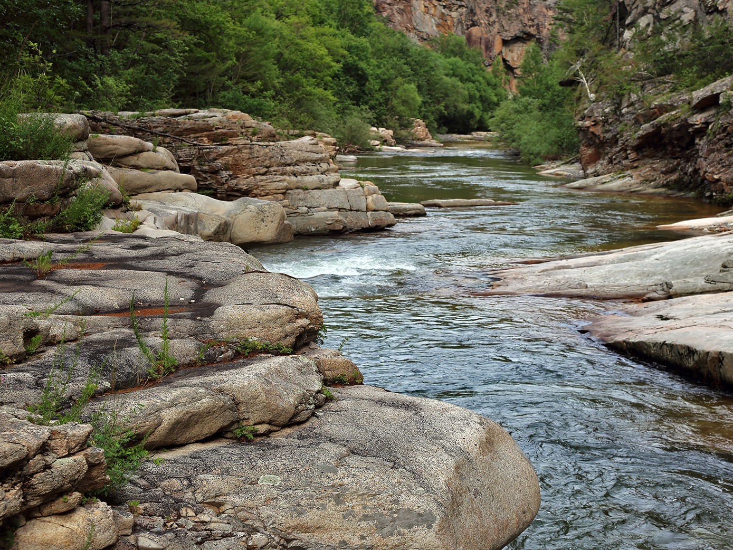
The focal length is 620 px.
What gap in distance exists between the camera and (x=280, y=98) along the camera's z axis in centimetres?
3973

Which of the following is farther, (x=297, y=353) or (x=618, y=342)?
(x=618, y=342)

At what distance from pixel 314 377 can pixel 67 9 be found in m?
20.2

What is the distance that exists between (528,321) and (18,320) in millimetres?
7216

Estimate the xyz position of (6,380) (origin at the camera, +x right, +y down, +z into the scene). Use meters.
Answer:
(-1.97, 0.58, 3.39)

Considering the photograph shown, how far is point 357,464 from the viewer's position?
3.50 metres

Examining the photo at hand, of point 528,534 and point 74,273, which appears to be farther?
point 74,273

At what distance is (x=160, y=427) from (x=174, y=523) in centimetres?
66

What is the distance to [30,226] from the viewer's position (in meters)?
7.68

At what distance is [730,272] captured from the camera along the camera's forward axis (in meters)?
9.74

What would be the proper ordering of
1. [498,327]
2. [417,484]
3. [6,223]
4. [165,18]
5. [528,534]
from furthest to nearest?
[165,18], [498,327], [6,223], [528,534], [417,484]

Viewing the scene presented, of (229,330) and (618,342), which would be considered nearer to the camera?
(229,330)

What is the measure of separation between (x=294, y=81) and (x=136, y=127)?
27339 mm

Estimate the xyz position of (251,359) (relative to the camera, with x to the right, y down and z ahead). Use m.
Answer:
(-0.84, 0.62, 4.53)

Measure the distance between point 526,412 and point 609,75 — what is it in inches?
1464

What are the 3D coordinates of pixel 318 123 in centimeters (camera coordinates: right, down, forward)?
(-331, -1042, 4266)

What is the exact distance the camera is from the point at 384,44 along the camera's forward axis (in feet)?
253

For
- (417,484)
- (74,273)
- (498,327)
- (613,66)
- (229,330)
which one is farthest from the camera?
(613,66)

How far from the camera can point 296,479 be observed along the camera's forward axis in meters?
3.29

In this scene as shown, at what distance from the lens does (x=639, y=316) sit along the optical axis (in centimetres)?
904

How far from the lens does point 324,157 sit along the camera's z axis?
64.2 feet

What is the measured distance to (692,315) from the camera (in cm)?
824

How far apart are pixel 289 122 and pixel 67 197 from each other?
26776 millimetres
